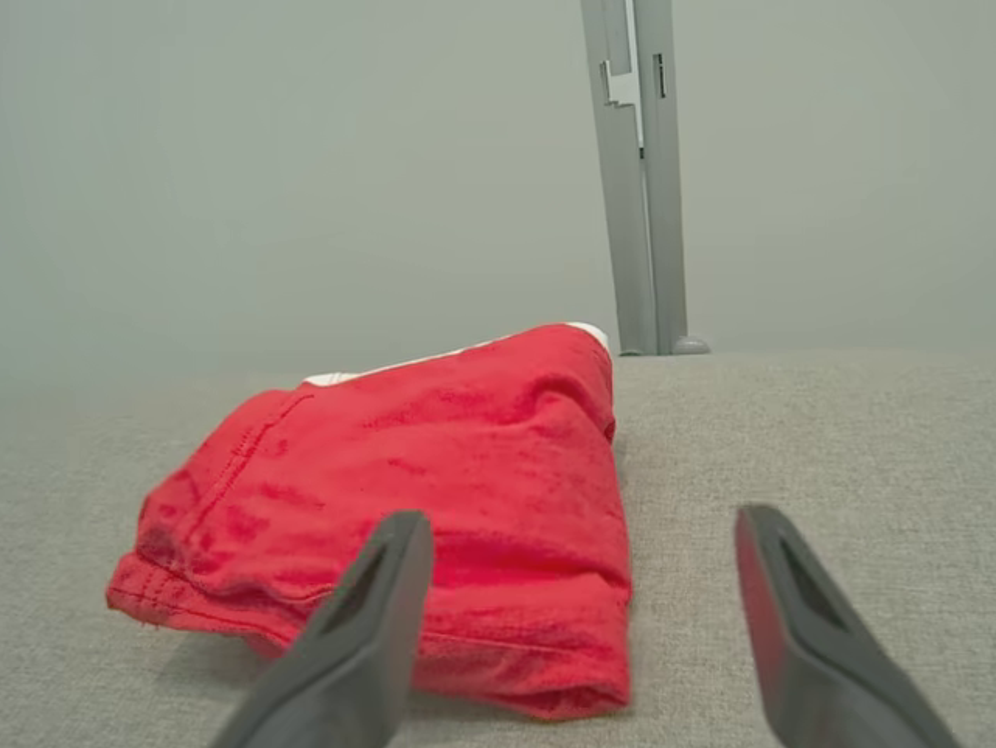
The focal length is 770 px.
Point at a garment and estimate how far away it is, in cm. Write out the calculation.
Pixel: (462, 437)
Edges: (118, 564), (622, 516)
Apparent span = √((622 − 118)² + (564 − 516)²) = 506 px
True span ≈ 17.1 cm
Distance = focal length × true span / apparent span = 770 × 17.1 / 506 = 26.0 cm
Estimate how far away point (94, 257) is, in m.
0.878
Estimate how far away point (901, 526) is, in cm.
28.6
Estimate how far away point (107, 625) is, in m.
0.305
